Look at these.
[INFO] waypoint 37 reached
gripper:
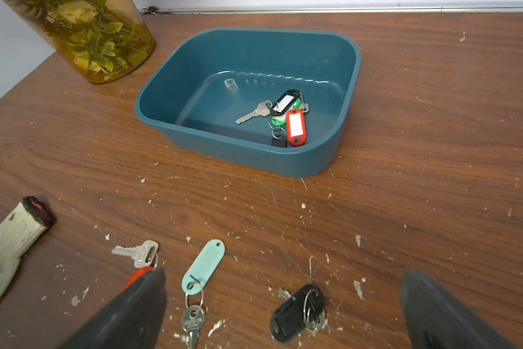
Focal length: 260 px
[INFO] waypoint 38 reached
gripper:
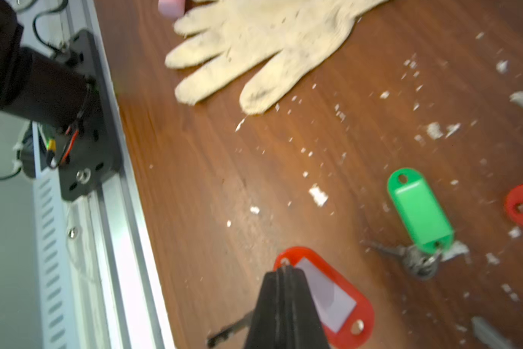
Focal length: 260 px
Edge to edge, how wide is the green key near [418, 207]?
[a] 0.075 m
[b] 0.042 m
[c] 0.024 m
[c]
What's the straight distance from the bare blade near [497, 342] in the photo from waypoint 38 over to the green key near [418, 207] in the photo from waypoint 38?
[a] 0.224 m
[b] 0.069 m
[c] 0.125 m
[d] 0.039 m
[b]
